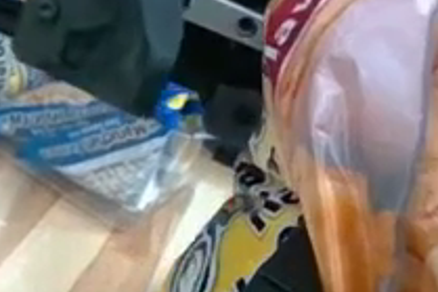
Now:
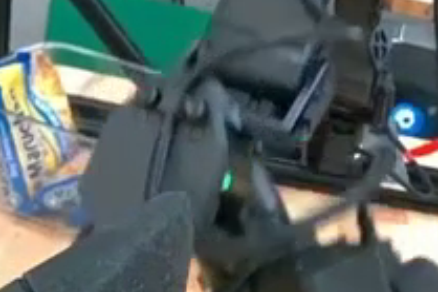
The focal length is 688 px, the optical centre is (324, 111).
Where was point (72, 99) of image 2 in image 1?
hidden
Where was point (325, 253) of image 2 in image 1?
hidden
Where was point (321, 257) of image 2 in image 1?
moved
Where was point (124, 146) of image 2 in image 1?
moved
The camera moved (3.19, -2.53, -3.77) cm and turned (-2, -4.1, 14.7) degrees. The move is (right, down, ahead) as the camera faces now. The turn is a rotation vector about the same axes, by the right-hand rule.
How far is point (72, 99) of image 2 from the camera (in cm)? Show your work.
In image 1: hidden, so can't triangulate
Depth ≈ 73.3 cm
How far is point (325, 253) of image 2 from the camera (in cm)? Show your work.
In image 1: hidden, so can't triangulate
Depth ≈ 31.9 cm
